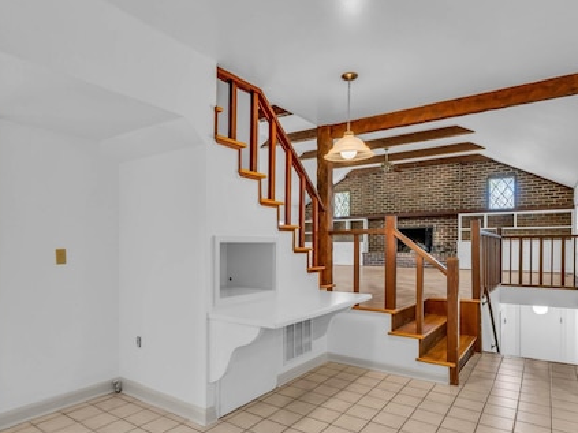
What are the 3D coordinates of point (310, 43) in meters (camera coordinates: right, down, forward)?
(0.14, -1.19, 2.83)

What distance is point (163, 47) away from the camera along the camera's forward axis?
2.60 meters

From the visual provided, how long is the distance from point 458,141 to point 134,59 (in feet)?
24.7

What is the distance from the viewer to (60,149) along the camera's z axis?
3.05m

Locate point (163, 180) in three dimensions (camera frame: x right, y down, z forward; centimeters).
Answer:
(-100, -27, 310)

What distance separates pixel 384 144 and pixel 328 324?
13.2 feet

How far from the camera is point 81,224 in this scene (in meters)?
3.17

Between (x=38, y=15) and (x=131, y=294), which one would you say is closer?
(x=38, y=15)

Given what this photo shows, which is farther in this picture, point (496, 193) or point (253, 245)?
point (496, 193)

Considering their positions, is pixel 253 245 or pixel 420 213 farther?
pixel 420 213

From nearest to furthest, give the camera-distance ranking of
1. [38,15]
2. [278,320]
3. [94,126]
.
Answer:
[38,15] → [278,320] → [94,126]

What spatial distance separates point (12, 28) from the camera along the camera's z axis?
1.86 meters

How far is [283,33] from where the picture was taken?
2694 mm

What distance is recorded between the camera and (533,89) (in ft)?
11.7

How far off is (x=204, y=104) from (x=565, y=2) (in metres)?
2.27

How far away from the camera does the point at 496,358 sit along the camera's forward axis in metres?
4.35

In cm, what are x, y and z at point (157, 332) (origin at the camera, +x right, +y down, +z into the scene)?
(-106, 94, 308)

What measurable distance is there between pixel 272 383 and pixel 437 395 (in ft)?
4.65

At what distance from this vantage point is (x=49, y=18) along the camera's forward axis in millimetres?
1994

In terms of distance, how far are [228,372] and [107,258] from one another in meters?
1.45

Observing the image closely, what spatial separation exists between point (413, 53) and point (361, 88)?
0.66m

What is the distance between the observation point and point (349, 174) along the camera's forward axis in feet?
38.7

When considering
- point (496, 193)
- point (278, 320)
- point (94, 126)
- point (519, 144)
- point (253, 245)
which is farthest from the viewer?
point (496, 193)
